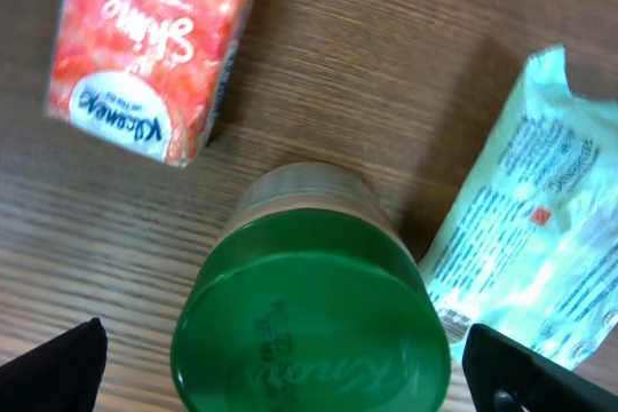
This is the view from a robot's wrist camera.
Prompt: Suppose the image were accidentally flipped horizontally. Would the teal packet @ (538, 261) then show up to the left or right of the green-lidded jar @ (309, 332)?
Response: left

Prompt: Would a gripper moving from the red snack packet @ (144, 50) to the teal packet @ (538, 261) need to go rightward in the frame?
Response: yes

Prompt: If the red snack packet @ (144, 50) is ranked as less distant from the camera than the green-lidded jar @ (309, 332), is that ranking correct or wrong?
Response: wrong

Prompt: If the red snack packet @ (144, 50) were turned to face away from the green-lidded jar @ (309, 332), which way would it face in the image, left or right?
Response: left

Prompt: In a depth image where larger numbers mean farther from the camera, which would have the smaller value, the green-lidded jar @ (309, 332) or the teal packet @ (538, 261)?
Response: the green-lidded jar

